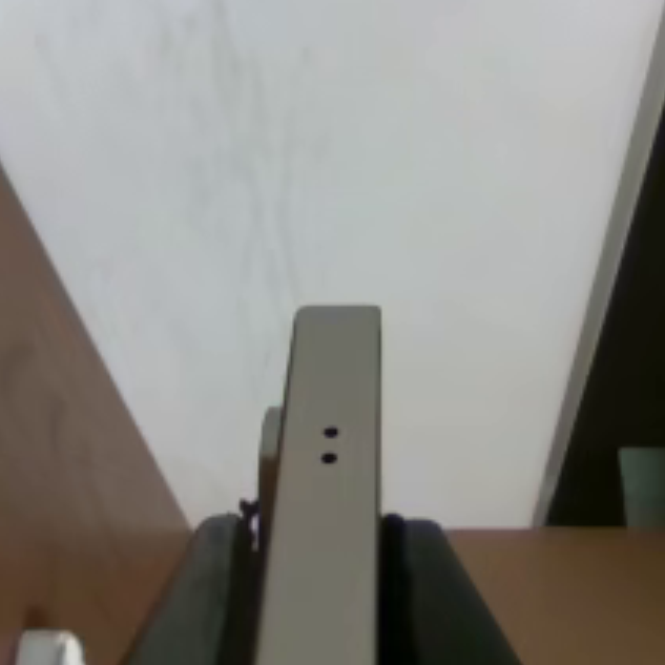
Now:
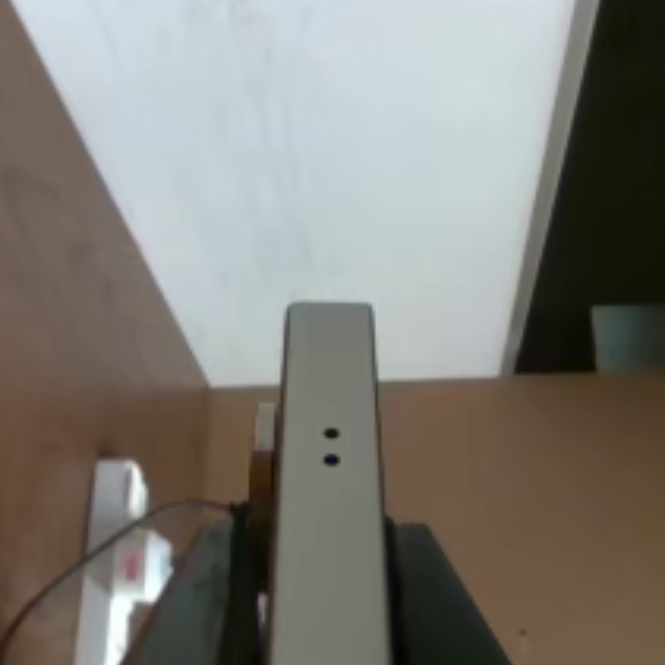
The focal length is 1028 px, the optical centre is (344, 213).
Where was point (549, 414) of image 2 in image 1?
[587, 576]
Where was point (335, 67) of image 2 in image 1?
[342, 133]
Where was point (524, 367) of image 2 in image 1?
[557, 518]
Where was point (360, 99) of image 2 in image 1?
[373, 176]
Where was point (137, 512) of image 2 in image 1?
out of view
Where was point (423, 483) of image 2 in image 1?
hidden
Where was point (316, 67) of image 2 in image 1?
[318, 132]
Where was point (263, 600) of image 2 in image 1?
on the gripper
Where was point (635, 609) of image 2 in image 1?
out of view
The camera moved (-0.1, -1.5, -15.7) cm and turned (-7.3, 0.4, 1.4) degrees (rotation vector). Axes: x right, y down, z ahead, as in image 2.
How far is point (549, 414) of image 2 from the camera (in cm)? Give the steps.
Same point in image 1: (587, 576)
Lens distortion: small
Without the rotation = (587, 576) rotated by (7.3, -0.4, -1.4) degrees = (578, 428)
Disparity in x = 578 − 549 = 29 px
Pixels from centre = 578 − 344 = 234 px
Depth = (focal length × move right − pixels from centre × move ahead) ÷ disparity = (1028 × (-0.1) − 234 × (-15.7)) ÷ 29 = (-102.8 − (-3673.8)) ÷ 29 = 3571 ÷ 29 = 123.1 cm
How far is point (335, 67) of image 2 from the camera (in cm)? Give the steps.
Same point in image 1: (342, 133)
Lens distortion: small
Without the rotation = (342, 133) rotated by (7.3, -0.4, -1.4) degrees = (331, -1)
Disparity in y = -1 − 67 = -68 px
Pixels from centre = -1 − 213 = -214 px
Depth = (focal length × move down − pixels from centre × move ahead) ÷ disparity = (1028 × (-1.5) − (-214) × (-15.7)) ÷ (-68) = (-1542 − 3359.8) ÷ (-68) = -4901.8 ÷ (-68) = 72.1 cm
